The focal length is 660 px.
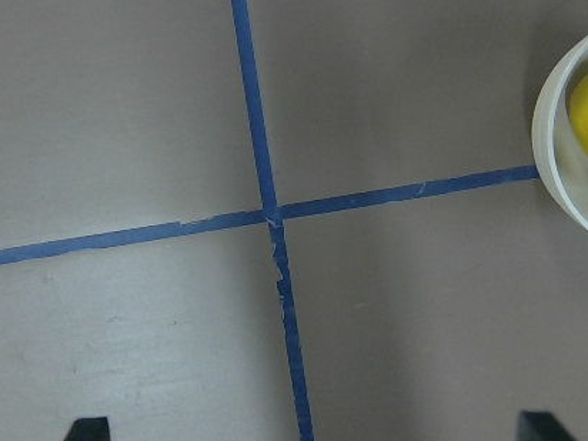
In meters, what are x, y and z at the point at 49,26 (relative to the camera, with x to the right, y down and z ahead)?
(-0.160, -0.127, 0.418)

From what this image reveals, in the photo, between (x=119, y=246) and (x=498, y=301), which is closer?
(x=119, y=246)

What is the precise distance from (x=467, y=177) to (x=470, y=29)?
101 millimetres

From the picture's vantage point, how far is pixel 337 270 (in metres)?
0.465

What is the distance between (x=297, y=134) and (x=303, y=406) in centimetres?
19.3

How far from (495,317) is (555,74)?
176mm

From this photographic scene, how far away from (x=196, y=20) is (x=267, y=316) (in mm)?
207

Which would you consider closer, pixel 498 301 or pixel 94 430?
pixel 94 430

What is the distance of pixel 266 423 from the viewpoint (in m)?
0.478

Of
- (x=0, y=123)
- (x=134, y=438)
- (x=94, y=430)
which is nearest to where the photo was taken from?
(x=94, y=430)

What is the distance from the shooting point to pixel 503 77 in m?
0.454

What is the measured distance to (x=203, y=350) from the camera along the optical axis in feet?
1.525

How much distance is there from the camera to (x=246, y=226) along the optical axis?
1.487 ft

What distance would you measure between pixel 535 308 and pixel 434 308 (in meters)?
0.073

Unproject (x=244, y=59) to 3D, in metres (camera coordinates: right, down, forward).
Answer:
(-0.033, -0.108, 0.435)

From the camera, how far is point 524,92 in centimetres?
45.7

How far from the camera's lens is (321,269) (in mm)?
463

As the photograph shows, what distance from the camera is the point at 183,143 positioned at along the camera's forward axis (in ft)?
1.442

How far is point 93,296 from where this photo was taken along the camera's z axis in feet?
1.478

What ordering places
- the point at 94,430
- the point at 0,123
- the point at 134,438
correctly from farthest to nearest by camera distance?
the point at 134,438
the point at 0,123
the point at 94,430

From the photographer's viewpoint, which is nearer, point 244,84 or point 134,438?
point 244,84

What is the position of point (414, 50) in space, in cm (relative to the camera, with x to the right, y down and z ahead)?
(8.1, -11.5, 44.5)

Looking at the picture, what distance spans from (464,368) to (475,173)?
14.1 centimetres
